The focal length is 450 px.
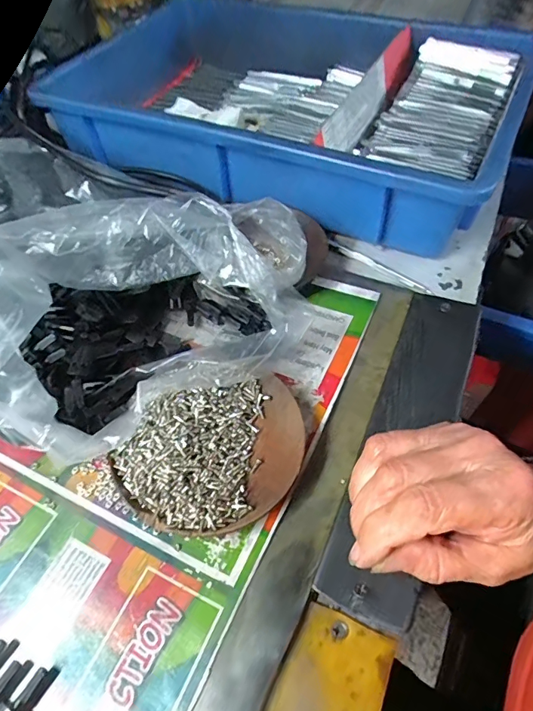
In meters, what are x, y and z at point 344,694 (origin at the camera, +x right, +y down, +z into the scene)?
(0.036, 0.157, 0.202)

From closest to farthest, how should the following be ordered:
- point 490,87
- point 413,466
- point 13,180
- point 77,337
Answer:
point 413,466
point 77,337
point 13,180
point 490,87

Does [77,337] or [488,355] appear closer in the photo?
[77,337]

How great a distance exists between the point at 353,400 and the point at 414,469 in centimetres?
9.9

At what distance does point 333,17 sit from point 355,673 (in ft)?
1.996

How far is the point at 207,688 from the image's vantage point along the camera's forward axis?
202mm

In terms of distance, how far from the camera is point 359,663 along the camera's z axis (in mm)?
209

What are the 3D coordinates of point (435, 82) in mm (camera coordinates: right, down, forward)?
(170, -274, 468)

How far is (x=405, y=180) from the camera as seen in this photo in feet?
1.050

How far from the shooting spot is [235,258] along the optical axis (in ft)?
1.047

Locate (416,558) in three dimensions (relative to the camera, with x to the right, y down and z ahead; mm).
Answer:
(67, 92, 200)

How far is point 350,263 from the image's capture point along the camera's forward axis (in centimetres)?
38.3

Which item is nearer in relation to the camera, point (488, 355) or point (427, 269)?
point (427, 269)

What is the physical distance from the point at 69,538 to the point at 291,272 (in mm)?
226

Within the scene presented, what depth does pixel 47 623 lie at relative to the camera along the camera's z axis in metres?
0.222

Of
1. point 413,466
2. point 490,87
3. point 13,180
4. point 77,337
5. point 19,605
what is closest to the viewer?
point 413,466

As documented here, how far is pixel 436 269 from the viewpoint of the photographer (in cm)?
37.4

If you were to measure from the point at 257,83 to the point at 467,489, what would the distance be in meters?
0.562

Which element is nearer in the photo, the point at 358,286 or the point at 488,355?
the point at 358,286

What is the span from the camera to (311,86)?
57.4 cm

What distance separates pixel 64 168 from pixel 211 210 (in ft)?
0.427

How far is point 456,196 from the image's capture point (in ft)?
1.024

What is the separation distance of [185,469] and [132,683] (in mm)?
104
